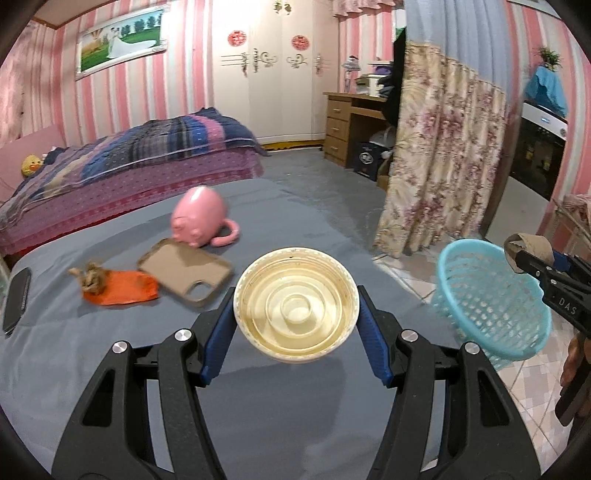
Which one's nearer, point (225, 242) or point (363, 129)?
point (225, 242)
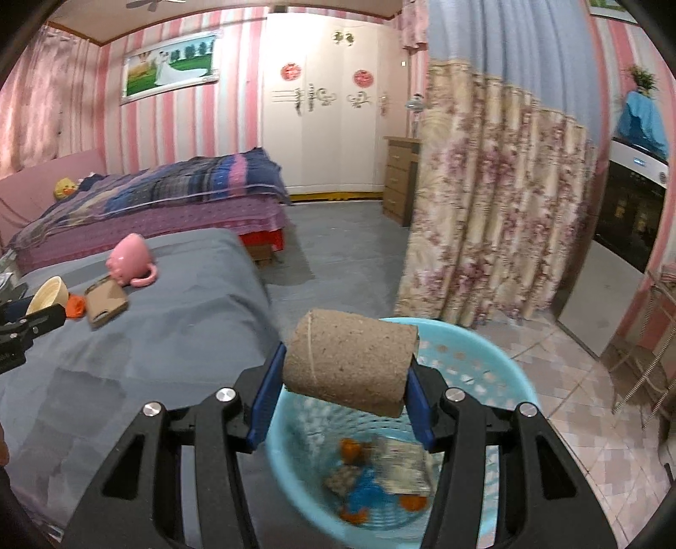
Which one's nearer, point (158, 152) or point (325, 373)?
point (325, 373)
